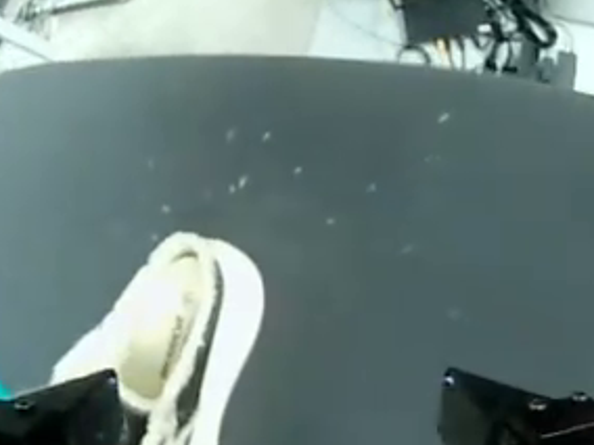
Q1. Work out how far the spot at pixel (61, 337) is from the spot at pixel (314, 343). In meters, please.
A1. Just about 0.268 meters.

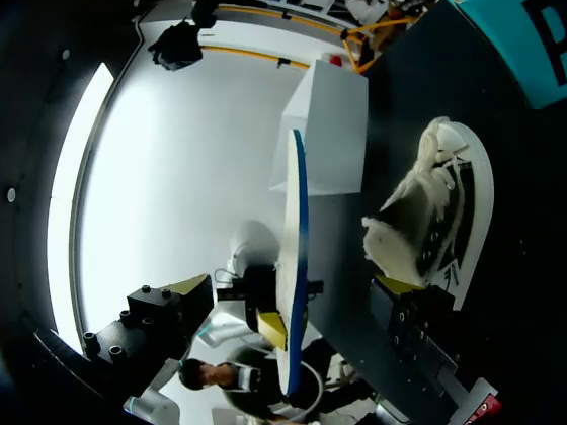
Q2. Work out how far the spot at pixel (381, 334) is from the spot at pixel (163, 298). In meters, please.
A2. Just about 0.338 meters.

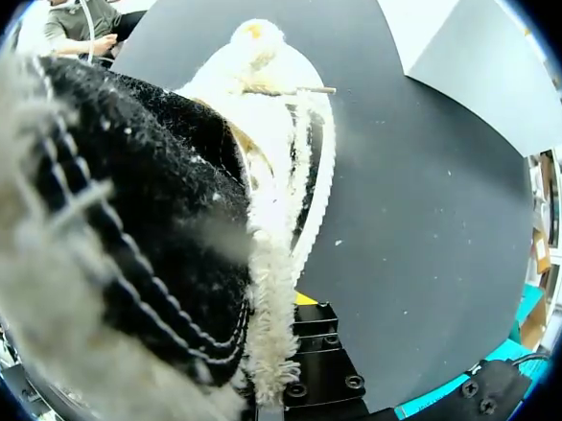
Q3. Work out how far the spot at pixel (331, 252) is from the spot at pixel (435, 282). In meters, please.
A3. Just about 0.104 meters.

